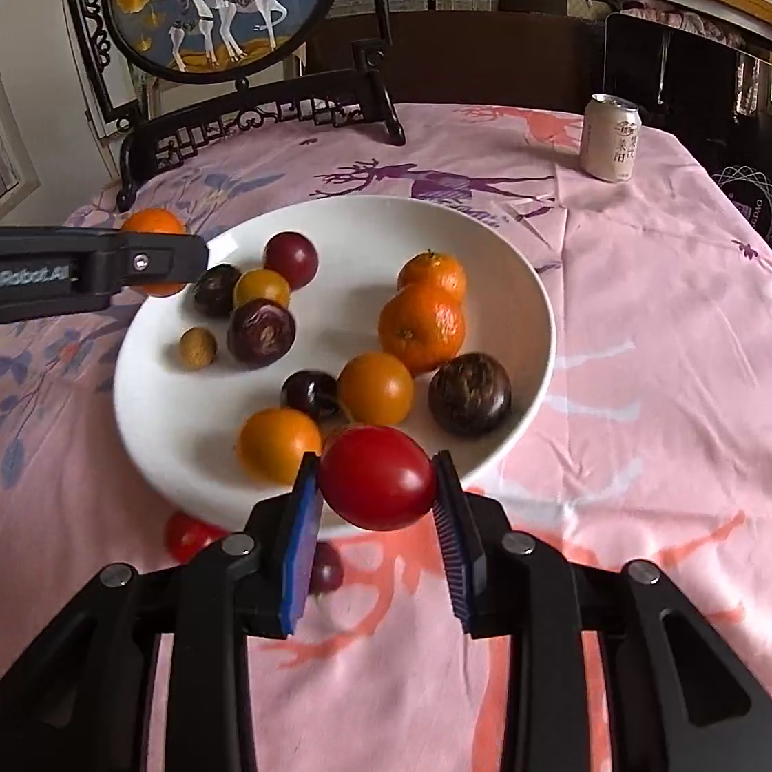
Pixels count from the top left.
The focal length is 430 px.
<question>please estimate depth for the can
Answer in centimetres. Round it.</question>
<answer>35 cm</answer>
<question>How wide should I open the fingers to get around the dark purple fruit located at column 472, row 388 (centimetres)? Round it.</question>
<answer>4 cm</answer>
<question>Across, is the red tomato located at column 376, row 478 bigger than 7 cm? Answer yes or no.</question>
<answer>no</answer>
